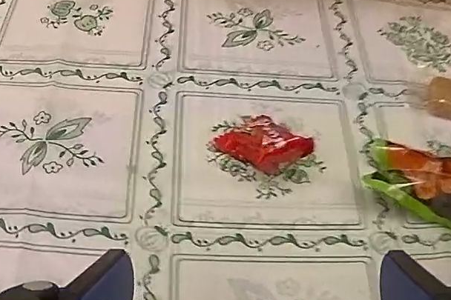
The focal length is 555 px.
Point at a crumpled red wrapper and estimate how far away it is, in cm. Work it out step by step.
Position in the image: (265, 142)
Edges: (252, 167), (274, 120)
Apparent span = √((274 − 252)² + (167 − 120)²) = 52 px
Actual span ≈ 2.3 cm
Distance from the camera = focal length × actual span ÷ apparent span = 555 × 2.3 ÷ 52 = 24.5 cm
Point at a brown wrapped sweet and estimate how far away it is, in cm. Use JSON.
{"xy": [446, 98], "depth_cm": 28.3}
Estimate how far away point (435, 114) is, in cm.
28.6
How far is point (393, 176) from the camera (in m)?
0.238
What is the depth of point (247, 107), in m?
0.271
